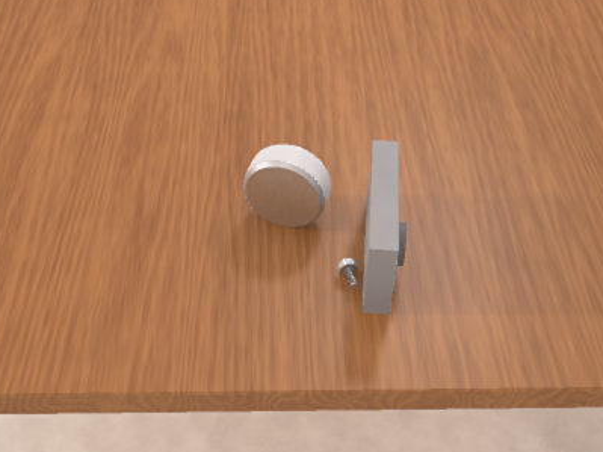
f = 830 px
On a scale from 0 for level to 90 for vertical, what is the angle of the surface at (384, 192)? 0 degrees.
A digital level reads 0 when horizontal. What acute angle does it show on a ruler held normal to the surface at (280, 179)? 0 degrees.
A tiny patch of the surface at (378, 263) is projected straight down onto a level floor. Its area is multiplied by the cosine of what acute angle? 90 degrees.
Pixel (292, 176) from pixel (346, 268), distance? 4.1 inches.
